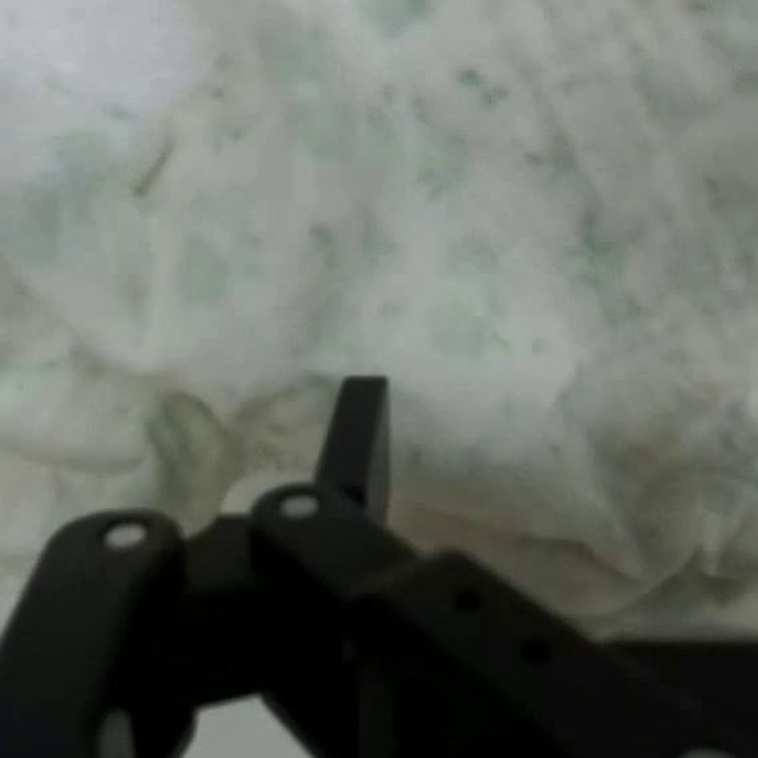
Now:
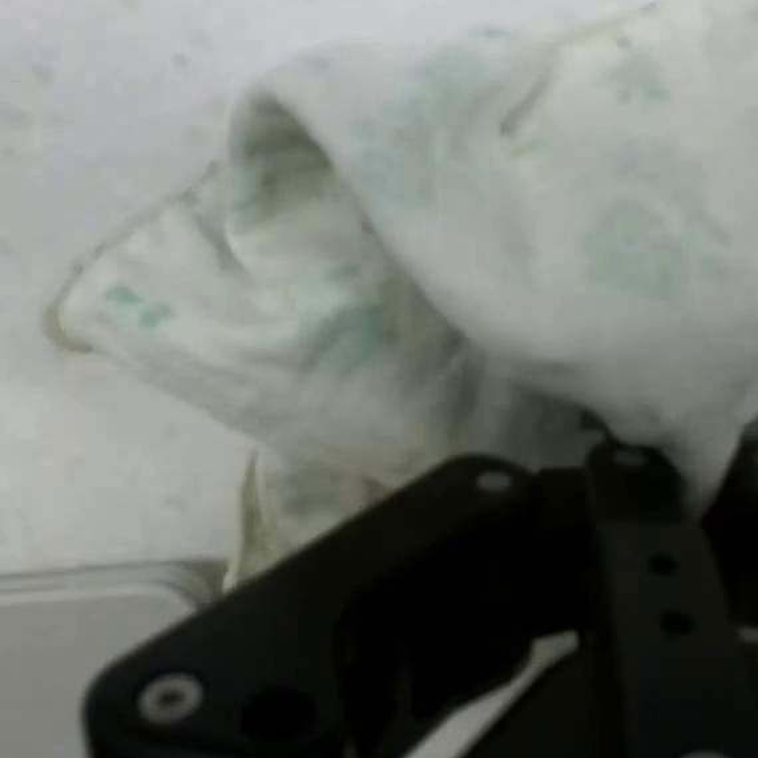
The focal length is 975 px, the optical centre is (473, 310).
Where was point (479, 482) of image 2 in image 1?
on the gripper
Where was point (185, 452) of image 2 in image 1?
out of view
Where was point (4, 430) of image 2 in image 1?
out of view
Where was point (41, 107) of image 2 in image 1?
out of view
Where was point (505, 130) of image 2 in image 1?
moved
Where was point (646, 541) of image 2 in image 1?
on the gripper
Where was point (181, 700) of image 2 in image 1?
on the gripper
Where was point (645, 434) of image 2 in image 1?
on the gripper
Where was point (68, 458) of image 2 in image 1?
out of view
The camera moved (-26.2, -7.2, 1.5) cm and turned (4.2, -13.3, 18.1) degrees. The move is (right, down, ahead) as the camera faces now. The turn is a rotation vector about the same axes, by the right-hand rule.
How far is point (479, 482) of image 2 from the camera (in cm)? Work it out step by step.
Match in image 1: it moves with the camera, so can't triangulate
Depth by eye ≈ 11.9 cm
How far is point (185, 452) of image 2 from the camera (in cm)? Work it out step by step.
Match in image 1: out of view, so can't triangulate
Depth by eye ≈ 18.7 cm
